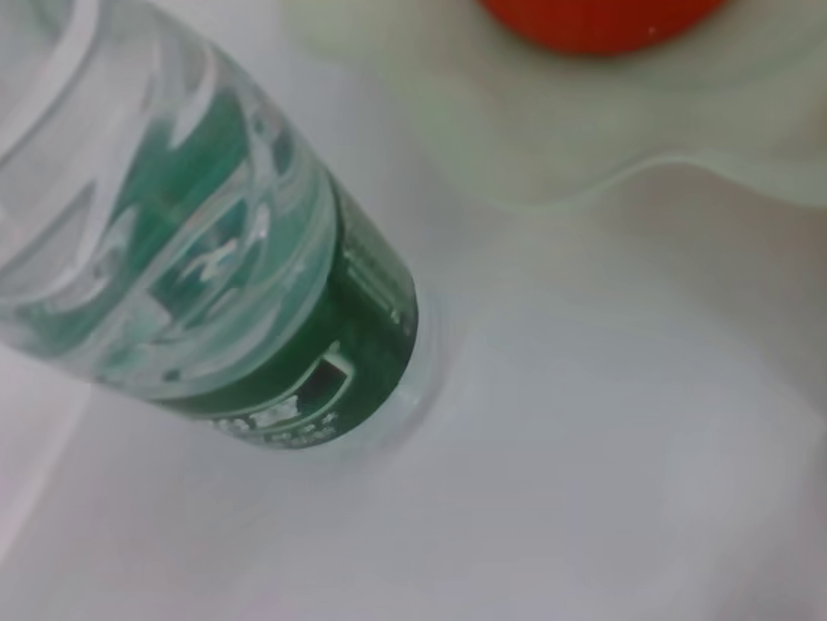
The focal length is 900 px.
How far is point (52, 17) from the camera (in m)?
0.118
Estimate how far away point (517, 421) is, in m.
0.227
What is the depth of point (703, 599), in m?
0.203
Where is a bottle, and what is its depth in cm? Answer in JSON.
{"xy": [189, 263], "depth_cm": 13.2}
